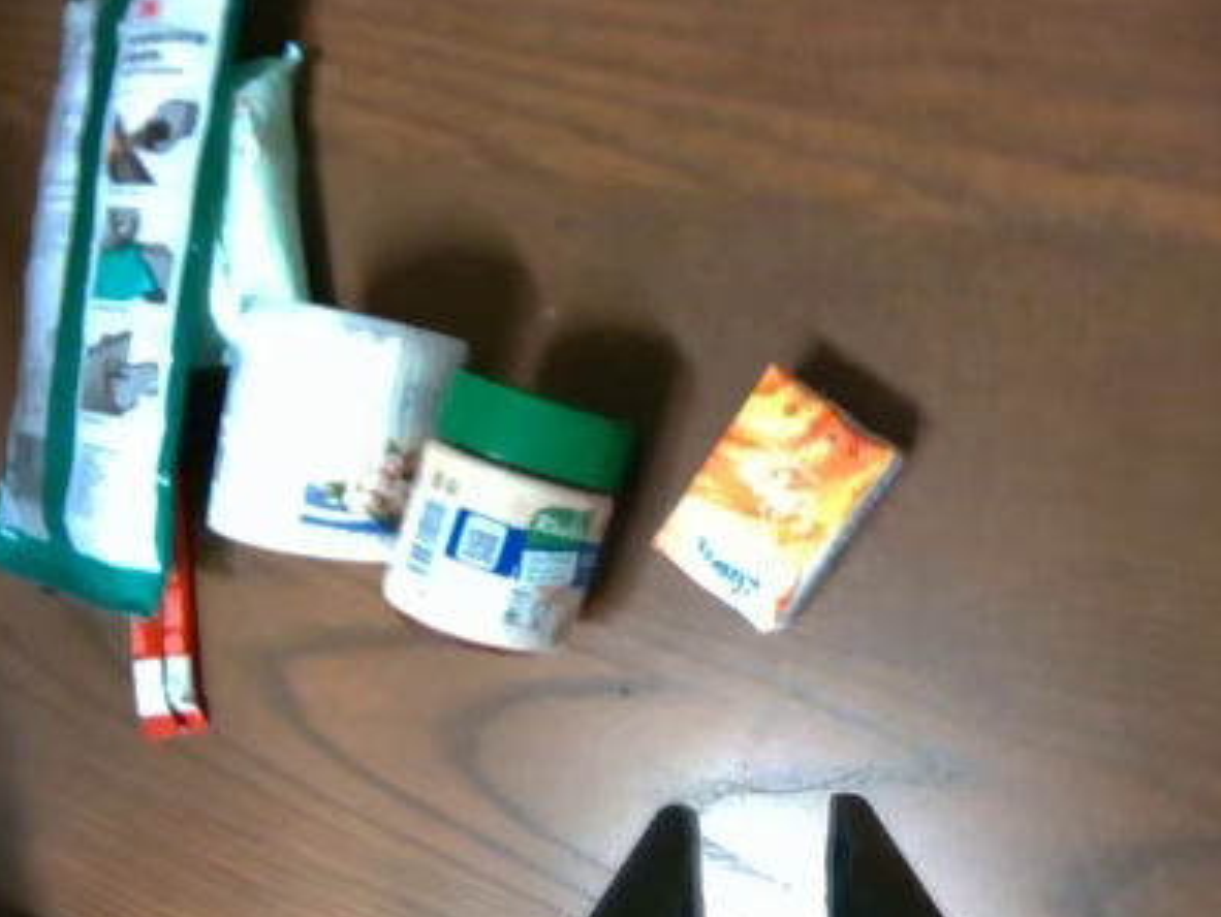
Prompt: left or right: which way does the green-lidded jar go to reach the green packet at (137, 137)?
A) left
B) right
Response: A)

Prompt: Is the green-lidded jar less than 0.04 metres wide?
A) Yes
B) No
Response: B)

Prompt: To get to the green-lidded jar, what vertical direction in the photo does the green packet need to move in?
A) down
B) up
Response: A)

